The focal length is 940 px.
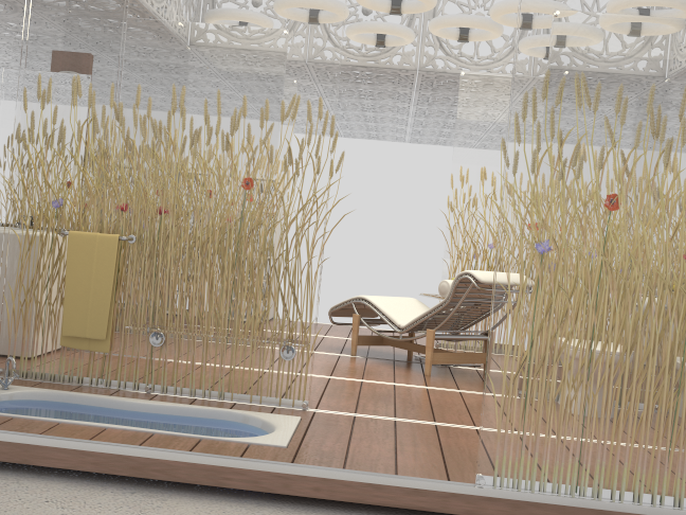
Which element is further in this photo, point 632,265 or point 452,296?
point 452,296

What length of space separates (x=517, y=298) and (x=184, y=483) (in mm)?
1640

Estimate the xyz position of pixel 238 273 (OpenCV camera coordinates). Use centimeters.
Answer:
(-58, 9, 516)

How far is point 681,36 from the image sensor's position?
12.4ft

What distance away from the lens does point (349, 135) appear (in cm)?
1710

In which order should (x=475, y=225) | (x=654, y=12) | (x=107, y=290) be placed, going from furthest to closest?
(x=475, y=225)
(x=107, y=290)
(x=654, y=12)

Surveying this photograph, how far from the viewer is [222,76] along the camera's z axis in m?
5.14

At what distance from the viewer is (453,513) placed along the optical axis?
12.8 feet

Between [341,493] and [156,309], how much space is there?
1775mm

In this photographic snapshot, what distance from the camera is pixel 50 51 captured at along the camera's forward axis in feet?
17.0

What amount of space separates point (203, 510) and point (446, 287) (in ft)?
11.6

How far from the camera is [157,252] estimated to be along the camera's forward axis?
17.0 feet

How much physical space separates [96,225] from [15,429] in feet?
4.78

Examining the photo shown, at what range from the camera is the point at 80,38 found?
518 centimetres

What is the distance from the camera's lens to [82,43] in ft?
17.0

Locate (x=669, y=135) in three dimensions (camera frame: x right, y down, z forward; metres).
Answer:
(1.31, -0.49, 3.80)

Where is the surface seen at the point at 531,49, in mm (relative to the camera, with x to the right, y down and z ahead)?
(769, -847, 3822)

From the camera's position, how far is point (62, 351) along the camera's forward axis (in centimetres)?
522

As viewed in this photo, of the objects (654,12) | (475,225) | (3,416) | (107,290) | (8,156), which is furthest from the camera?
(475,225)

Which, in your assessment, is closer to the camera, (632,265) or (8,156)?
(632,265)

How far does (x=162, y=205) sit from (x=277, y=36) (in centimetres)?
113

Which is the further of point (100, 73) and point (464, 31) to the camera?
point (464, 31)

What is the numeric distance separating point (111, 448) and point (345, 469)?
3.25 feet
